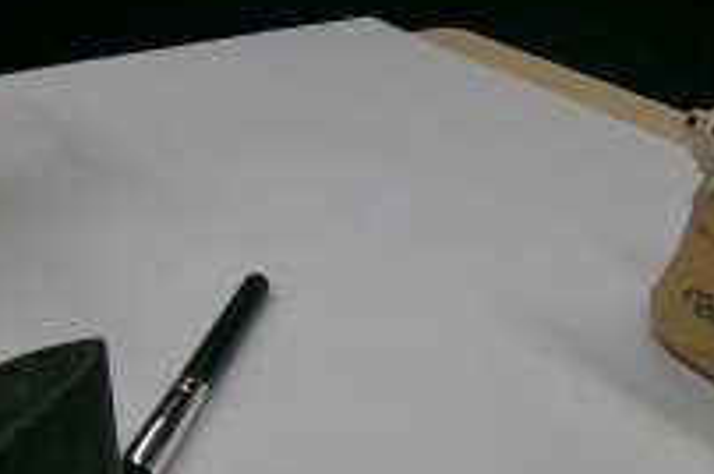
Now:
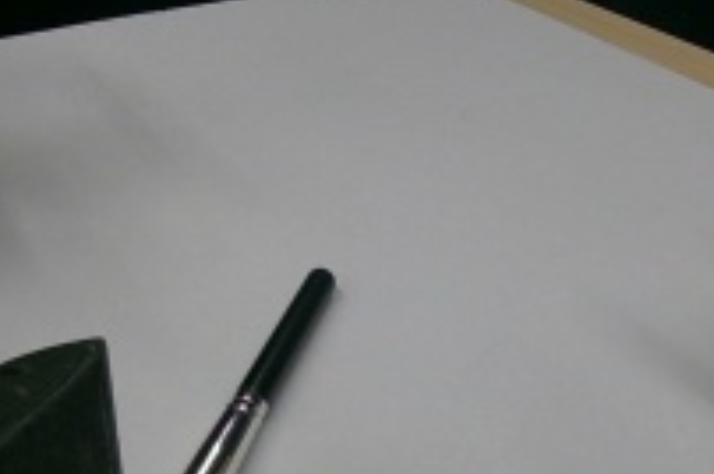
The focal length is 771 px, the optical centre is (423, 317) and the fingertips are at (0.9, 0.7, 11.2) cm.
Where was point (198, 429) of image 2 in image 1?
[144, 406]
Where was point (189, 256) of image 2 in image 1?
[135, 268]
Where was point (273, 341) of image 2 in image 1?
[212, 335]
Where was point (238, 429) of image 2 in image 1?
[180, 406]
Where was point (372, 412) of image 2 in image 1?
[302, 392]
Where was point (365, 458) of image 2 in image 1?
[295, 429]
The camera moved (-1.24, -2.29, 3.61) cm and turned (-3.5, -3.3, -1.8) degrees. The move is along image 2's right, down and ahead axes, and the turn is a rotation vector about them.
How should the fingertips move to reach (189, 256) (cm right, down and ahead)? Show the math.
In image 1: (135, 268)
Lens distortion: small
Corrected for the turn = (135, 268) rotated by (3.5, 3.3, 1.8) degrees = (185, 214)
Parallax in y = 214 - 256 = -42 px
Pixels from centre = 214 - 317 = -103 px
Depth = (focal length * move down - pixels from centre * move ahead) / parallax = (771 * (-2.29) - (-103) * 3.61) / (-42) = (-1765.59 - (-371.83)) / (-42) = -1393.76 / (-42) = 33.2 cm
Right of the camera = (x - centre x) * depth / focal length = (189 - 423) * 33.2 / 771 = -10.1 cm
Down from the camera = (y - centre y) * depth / focal length = (256 - 317) * 33.2 / 771 = -2.6 cm
From the fingertips = (right, down, depth) - fingertips = (-10.1, -2.6, 33.2) - (0.9, 0.7, 11.2) = (-11.0, -3.3, 22.0) cm
Between the fingers? no
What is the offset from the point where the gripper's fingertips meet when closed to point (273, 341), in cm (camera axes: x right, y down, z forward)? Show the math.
In image 1: (212, 335)
Lens distortion: small
Corrected for the turn = (212, 335) rotated by (3.5, 3.3, 1.8) degrees = (259, 282)
Parallax in y = 282 - 341 = -59 px
Pixels from centre = 282 - 317 = -35 px
Depth = (focal length * move down - pixels from centre * move ahead) / parallax = (771 * (-2.29) - (-35) * 3.61) / (-59) = (-1765.59 - (-126.35)) / (-59) = -1639.24 / (-59) = 27.8 cm
Right of the camera = (x - centre x) * depth / focal length = (273 - 423) * 27.8 / 771 = -5.4 cm
Down from the camera = (y - centre y) * depth / focal length = (341 - 317) * 27.8 / 771 = 0.9 cm
From the fingertips = (right, down, depth) - fingertips = (-5.4, 0.9, 27.8) - (0.9, 0.7, 11.2) = (-6.3, 0.2, 16.6) cm
Between the fingers? no
